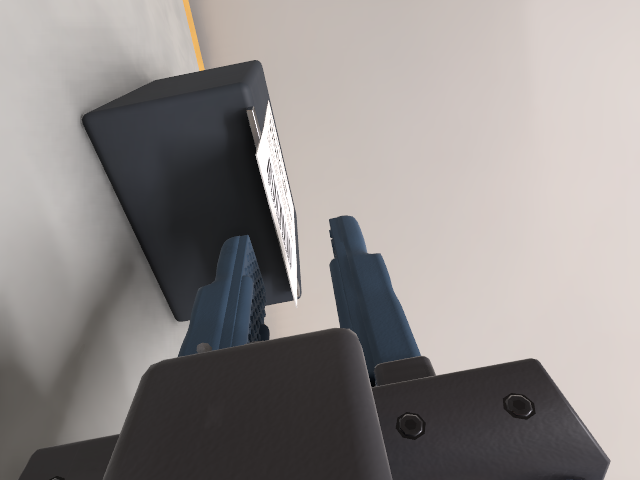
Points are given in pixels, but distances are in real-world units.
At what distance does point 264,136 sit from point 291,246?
0.060 meters

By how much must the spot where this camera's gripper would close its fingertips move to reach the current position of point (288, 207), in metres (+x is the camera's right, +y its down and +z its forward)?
(-0.009, -0.026, 0.081)

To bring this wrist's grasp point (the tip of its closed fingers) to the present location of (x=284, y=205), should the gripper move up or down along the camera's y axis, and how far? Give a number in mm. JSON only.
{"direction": "up", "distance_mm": 25}

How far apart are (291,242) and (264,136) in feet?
0.196

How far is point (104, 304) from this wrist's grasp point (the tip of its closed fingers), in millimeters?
81

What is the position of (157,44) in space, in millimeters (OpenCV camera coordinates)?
(-119, -144, 288)

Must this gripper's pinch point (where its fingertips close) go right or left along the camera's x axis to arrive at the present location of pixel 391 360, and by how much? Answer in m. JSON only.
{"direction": "right", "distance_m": 0.026}

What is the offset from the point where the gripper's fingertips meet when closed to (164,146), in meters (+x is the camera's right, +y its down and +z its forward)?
(-0.060, -0.048, 0.018)

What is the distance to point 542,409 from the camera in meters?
0.062

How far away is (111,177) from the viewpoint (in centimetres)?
18.1

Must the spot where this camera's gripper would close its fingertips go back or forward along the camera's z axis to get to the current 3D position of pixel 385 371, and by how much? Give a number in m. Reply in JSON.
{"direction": "back", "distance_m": 0.074}

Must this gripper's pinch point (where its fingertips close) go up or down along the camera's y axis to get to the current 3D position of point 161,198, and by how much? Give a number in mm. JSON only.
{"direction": "up", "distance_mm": 26}

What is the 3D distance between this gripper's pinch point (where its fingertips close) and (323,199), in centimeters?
32.7

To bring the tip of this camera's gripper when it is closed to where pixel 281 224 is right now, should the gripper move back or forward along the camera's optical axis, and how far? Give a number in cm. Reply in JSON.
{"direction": "forward", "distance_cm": 2.6}

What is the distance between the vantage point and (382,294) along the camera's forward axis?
0.107m

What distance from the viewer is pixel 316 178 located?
475 millimetres

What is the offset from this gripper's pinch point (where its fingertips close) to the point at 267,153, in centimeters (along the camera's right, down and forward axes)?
(-1.4, -4.6, 2.2)

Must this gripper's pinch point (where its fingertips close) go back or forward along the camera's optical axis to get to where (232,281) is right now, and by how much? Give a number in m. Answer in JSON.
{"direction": "back", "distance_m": 0.032}

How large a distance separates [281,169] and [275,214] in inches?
3.10

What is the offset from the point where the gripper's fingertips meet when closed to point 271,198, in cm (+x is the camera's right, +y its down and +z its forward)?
(-1.1, -2.4, 0.9)
